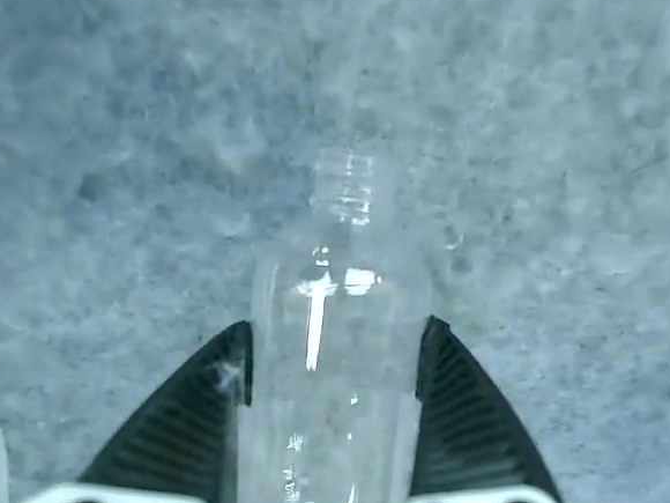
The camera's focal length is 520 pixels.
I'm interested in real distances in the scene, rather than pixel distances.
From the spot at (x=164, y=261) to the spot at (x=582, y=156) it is 4.8 in.
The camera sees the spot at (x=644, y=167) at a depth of 5.6 in.
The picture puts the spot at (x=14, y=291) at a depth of 6.3 in.
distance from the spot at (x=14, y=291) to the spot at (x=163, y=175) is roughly 2.4 in
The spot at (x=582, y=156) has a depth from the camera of 5.5 in.
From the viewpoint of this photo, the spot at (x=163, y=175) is 5.7 in away.
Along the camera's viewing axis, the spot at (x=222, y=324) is 6.4 in out.
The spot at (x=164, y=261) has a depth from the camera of 6.1 in.
